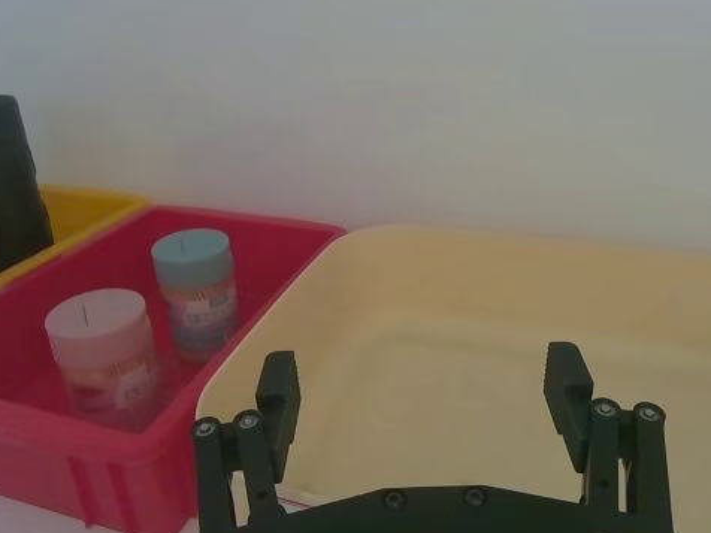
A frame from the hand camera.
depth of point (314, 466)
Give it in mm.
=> Approximately 333 millimeters.
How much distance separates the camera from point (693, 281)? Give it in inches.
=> I'd say 14.1 inches.
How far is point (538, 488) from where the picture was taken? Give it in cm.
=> Depth: 30.4 centimeters.
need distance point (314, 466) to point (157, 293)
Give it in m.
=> Approximately 0.220 meters.
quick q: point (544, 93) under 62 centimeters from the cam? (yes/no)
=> yes
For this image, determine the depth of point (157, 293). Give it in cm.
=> The camera is 48.1 centimeters from point (157, 293).
